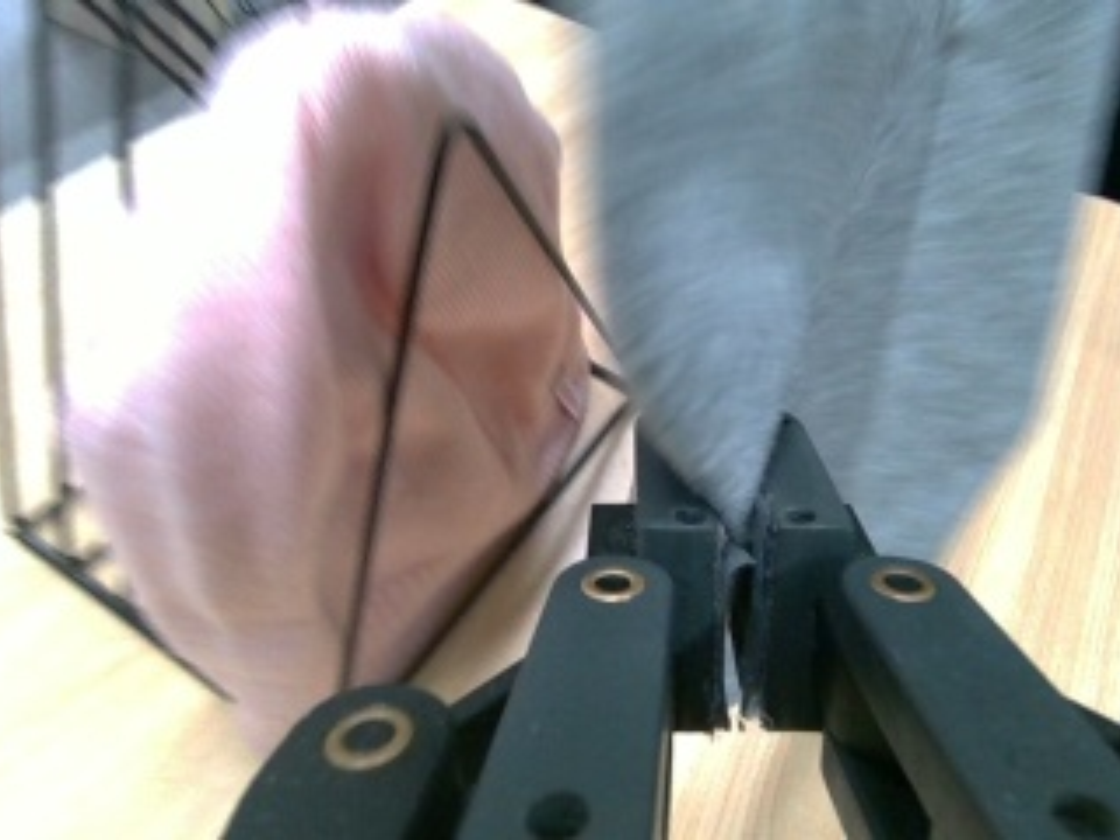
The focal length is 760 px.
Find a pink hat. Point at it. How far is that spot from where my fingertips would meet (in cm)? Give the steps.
Where the fingertips would meet: pixel (703, 463), depth ≈ 11.2 cm
Pink hat: pixel (239, 393), depth ≈ 12.9 cm
Ahead = object depth − fingertip depth = 12.9 − 11.2 = 1.7 cm
Right of the fingertips ≈ -7.8 cm
Down from the fingertips ≈ -1.1 cm
Distance = √(ahead² + right² + down²) = √(1.7² + (-7.8)² + (-1.1)²) = 8.1 cm
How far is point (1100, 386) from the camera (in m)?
0.360
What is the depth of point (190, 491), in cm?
13.6
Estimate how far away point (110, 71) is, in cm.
151.4
